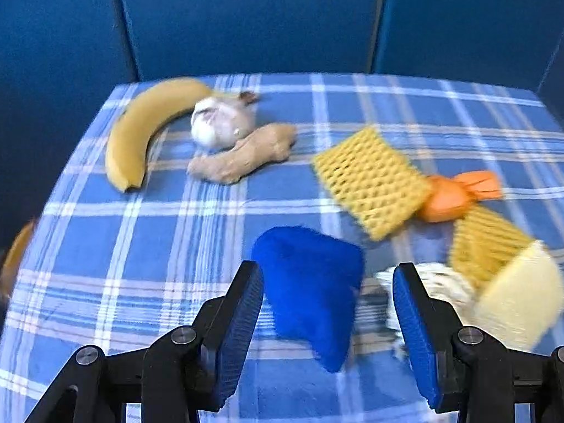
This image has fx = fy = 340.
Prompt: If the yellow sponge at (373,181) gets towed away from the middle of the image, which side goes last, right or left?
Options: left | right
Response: left

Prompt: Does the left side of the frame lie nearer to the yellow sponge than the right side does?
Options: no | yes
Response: no

